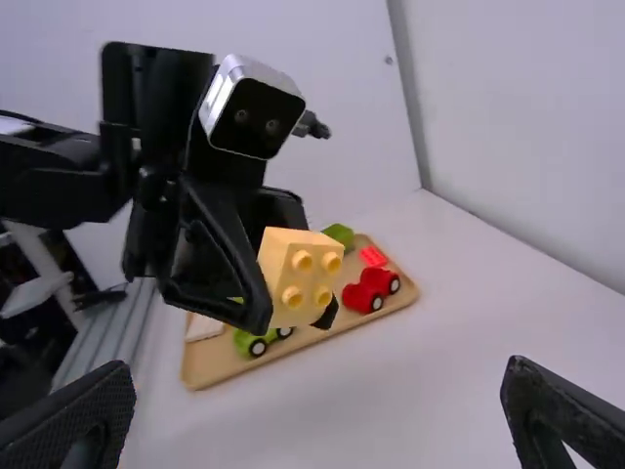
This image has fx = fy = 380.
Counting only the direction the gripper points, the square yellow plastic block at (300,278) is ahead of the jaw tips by 6.9 cm.
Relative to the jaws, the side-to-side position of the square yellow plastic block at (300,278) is 0.7 cm to the left.
